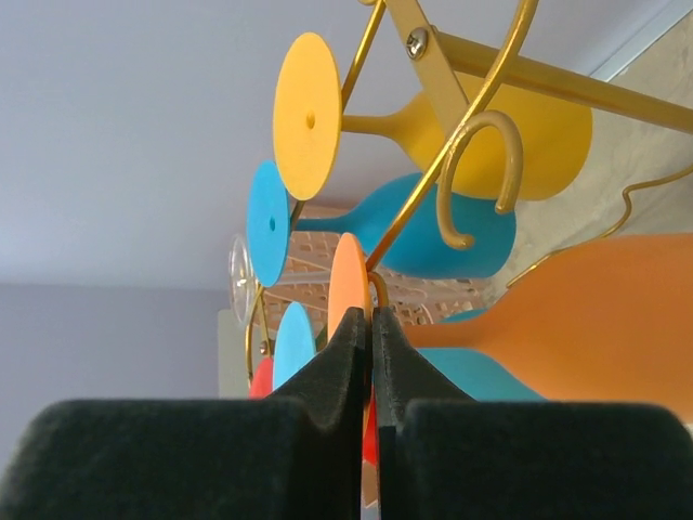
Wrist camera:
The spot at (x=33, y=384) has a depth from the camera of 30.9 in.
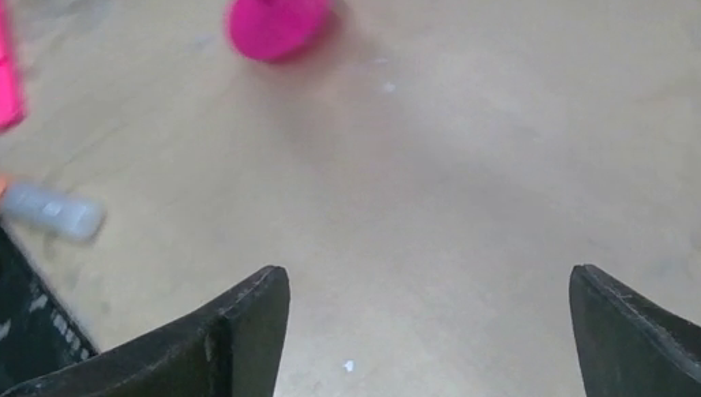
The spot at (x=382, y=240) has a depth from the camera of 12.9 in.
